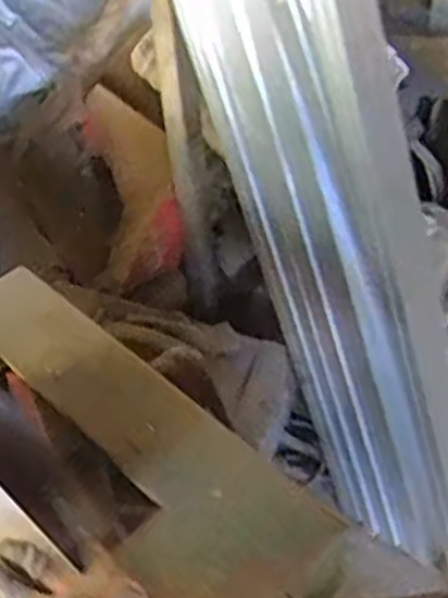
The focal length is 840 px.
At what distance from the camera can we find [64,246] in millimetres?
1821

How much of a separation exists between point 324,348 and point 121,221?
0.620 m

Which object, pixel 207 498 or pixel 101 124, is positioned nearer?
pixel 207 498

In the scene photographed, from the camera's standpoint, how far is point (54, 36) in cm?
227.6

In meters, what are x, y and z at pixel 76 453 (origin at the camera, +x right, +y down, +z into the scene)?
(-0.137, 0.145, 0.777)

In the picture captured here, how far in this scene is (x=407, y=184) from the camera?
4.071ft

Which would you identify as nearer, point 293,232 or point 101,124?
point 293,232

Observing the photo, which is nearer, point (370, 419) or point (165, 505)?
point (165, 505)

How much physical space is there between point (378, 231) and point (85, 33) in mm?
1282

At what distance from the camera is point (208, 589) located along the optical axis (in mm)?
744

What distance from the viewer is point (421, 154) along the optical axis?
2.052 m

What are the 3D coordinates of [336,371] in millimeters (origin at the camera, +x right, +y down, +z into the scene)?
(196, 127, 1454)

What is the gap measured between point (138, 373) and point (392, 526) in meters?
0.876

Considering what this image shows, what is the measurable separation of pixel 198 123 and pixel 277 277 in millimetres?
288

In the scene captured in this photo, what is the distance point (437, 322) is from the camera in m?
1.325

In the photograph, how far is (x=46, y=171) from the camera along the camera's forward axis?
183.7 centimetres

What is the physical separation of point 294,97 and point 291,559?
0.682 metres

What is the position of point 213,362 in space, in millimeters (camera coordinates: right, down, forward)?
(-18, 114, 1495)

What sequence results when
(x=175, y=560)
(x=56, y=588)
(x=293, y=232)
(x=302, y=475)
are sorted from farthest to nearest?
1. (x=302, y=475)
2. (x=293, y=232)
3. (x=175, y=560)
4. (x=56, y=588)

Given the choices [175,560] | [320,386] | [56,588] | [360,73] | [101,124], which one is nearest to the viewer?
[56,588]

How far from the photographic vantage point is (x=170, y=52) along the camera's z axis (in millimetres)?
1391

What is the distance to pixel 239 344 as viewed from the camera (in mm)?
1532
